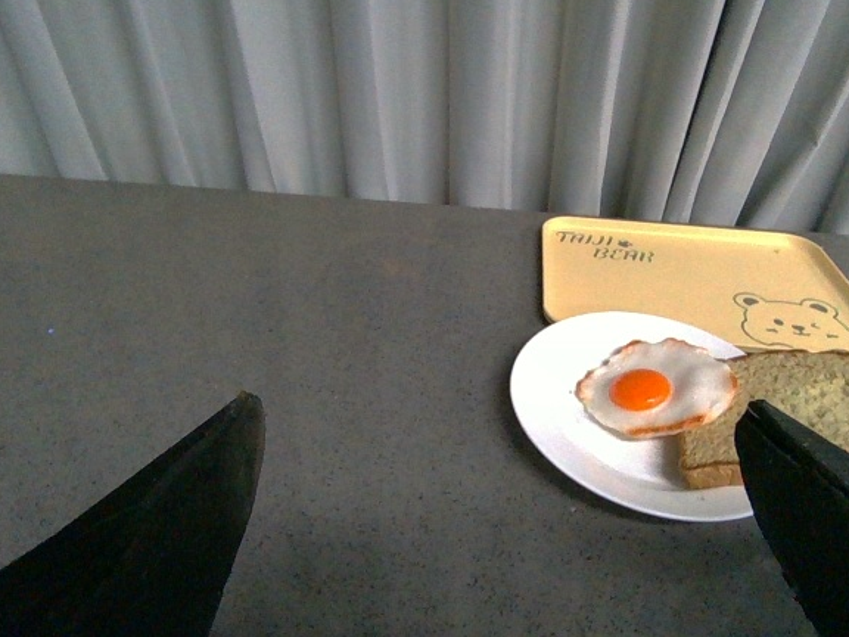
Q1. If I wanted my jaws lined up with the plate @ (636, 474), how far would I slide sideways (cm)? No need to be exact. Positive means right.
A1. +12

Q2. What is the depth gap between the gripper fingertips and the plate @ (636, 474), along the approach direction only (cm)? No need to be exact.
A2. 20

Q3. I want to point straight at the plate @ (636, 474). In my camera view, up or down?
A3. down

